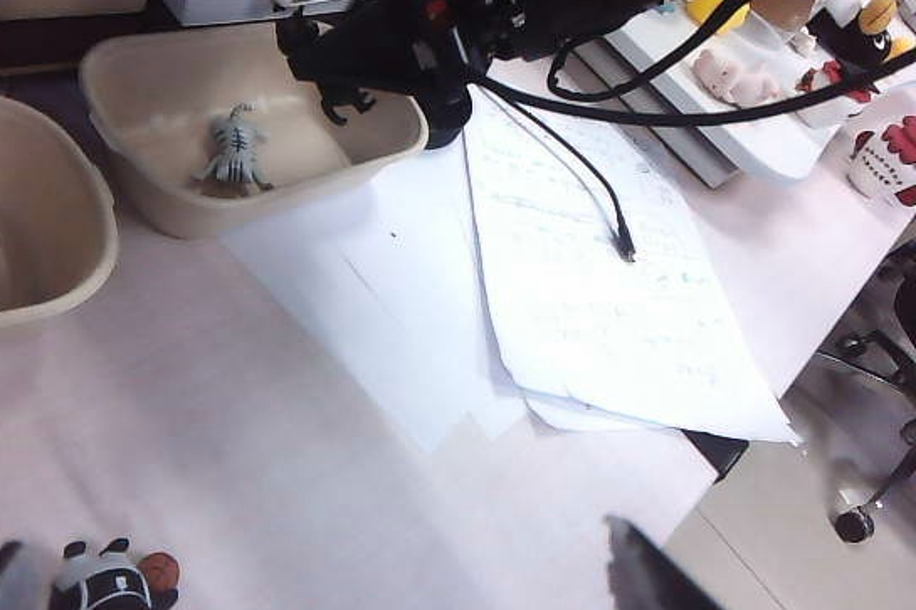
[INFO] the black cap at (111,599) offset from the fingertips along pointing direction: 94mm
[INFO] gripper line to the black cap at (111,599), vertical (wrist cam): down 135mm
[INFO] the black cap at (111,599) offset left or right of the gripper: left 81mm
